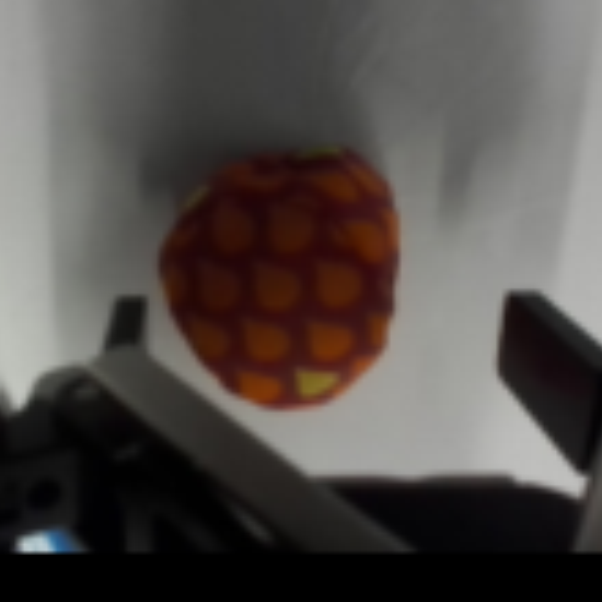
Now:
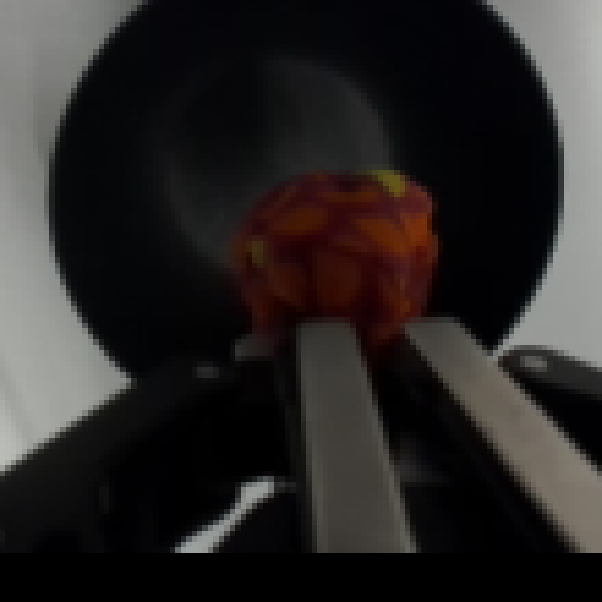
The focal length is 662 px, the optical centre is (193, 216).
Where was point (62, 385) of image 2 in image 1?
out of view
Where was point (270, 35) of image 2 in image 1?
out of view
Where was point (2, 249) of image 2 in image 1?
out of view
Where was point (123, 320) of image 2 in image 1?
out of view
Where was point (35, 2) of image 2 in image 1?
out of view
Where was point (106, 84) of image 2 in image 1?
out of view
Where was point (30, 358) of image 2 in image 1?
out of view
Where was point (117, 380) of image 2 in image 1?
out of view
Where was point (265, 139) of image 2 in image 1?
out of view
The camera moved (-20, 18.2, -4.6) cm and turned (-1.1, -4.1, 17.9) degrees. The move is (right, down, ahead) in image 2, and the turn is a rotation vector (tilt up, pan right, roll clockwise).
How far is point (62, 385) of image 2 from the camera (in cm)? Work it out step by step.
Same point in image 1: out of view, so can't triangulate
Estimated depth ≈ 30.5 cm
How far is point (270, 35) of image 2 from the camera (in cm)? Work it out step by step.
Same point in image 1: out of view, so can't triangulate
Estimated depth ≈ 26.0 cm
